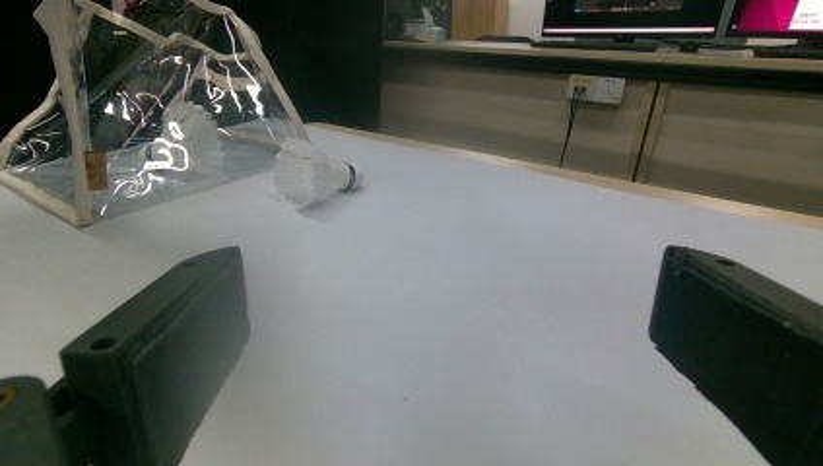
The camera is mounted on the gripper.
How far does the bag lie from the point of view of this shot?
around 0.348m
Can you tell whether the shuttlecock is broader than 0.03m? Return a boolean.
true
